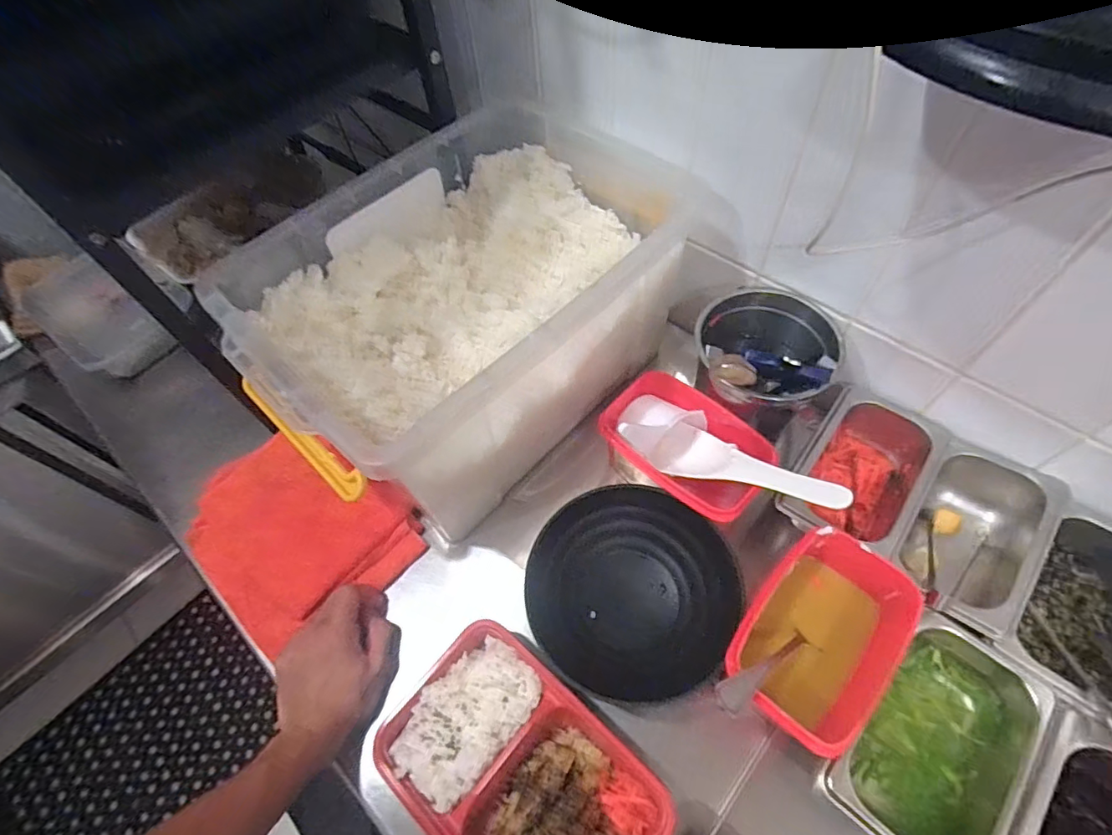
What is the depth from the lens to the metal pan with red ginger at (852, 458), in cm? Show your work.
Edges: (872, 392), (803, 529)
True span parallel to the image plane ≈ 15.2 cm
Span in the image = sqrt((872 - 803)^2 + (529 - 392)^2) = 153 px
Focal length ≈ 530 px
Distance = focal length * true span / span in the image = 530 * 15.2 / 153 = 52.7 cm
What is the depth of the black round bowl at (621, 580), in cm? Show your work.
Edges: (524, 597), (746, 597)
True span parallel to the image plane ≈ 21.1 cm
Span in the image = 746 - 524 = 222 px
Distance = focal length * true span / span in the image = 530 * 21.1 / 222 = 50.4 cm
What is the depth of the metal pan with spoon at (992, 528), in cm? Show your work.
Edges: (1005, 460), (937, 611)
True span parallel to the image plane ≈ 15.5 cm
Span in the image = sqrt((1005 - 937)^2 + (611 - 460)^2) = 166 px
Distance = focal length * true span / span in the image = 530 * 15.5 / 166 = 49.5 cm
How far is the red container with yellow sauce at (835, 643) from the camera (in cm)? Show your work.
Edges: (879, 555), (770, 723)
True span parallel to the image plane ≈ 16.8 cm
Span in the image = sqrt((879 - 770)^2 + (723 - 555)^2) = 200 px
Distance = focal length * true span / span in the image = 530 * 16.8 / 200 = 44.5 cm
